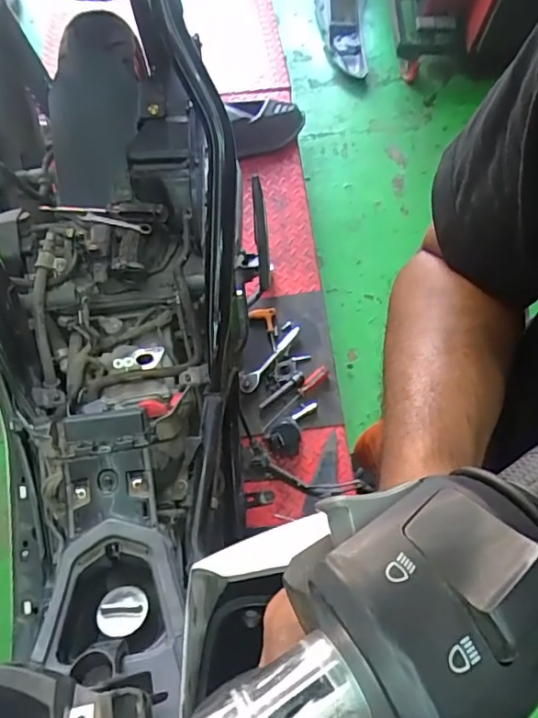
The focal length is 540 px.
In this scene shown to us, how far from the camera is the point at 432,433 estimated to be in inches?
10.47

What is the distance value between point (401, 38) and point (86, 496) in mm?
1472

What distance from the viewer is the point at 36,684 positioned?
26.8 centimetres

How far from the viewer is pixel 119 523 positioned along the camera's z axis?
23.85 inches

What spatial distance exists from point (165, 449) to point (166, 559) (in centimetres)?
12.6

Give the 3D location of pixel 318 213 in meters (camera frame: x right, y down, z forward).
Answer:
(0.132, -0.390, 1.446)

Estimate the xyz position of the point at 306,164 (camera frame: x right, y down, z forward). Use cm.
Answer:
(10.3, -53.7, 149.3)

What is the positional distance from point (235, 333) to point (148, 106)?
39.0 centimetres

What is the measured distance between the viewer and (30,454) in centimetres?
70.3

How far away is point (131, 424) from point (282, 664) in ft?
1.75

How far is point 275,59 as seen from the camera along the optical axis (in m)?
1.66

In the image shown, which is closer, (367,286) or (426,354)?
(426,354)

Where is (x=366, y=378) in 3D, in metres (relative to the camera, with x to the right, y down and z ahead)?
(0.253, 0.051, 1.399)

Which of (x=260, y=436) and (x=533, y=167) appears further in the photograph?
(x=260, y=436)

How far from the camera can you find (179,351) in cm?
95.0

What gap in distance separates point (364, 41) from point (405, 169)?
15.04 inches

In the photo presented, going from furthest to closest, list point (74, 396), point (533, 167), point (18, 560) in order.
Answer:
point (18, 560) → point (74, 396) → point (533, 167)

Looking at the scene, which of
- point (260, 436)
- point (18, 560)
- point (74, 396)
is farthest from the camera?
point (260, 436)

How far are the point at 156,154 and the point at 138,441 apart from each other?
0.48 m

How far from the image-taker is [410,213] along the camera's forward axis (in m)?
1.52

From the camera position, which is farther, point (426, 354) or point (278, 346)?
point (278, 346)

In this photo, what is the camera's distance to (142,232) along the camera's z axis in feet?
2.86

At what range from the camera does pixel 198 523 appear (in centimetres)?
66.8
